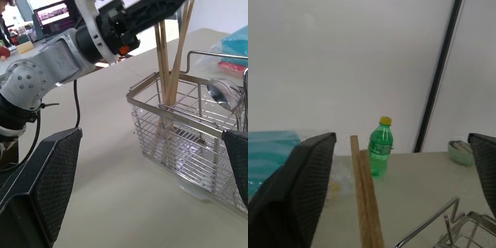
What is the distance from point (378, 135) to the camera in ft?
1.756

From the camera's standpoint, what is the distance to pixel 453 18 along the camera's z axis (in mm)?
835

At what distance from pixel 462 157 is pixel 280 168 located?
0.756 meters

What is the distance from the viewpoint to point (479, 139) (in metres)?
0.091

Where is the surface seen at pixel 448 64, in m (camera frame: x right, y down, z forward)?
(0.348, -0.271, 0.913)

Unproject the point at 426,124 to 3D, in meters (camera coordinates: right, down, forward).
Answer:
(0.273, 0.004, 1.012)

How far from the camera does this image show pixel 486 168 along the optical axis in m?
0.085

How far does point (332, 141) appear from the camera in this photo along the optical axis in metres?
0.100

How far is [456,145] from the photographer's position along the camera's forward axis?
2.536 feet

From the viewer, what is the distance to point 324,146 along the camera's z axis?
3.44 inches

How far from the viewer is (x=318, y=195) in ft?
0.261

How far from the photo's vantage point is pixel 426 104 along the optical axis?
995 millimetres

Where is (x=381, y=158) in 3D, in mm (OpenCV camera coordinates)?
(26, 91, 540)
